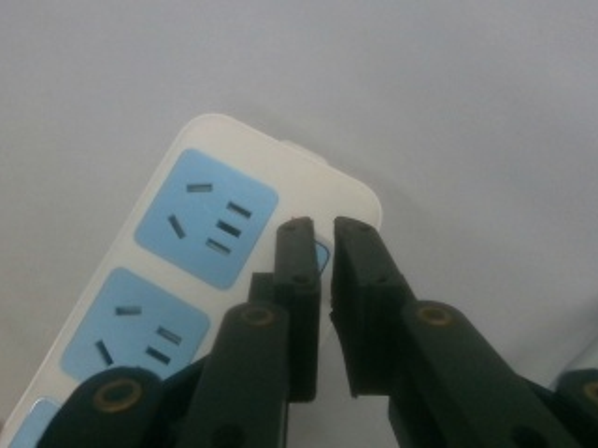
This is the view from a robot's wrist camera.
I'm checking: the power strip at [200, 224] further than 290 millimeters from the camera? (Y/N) N.
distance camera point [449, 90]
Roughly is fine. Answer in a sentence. It's roughly 162 millimeters from the lens.
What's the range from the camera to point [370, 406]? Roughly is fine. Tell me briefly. Roughly 142 millimeters.
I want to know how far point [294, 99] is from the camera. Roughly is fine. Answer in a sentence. Its depth is about 161 millimeters.
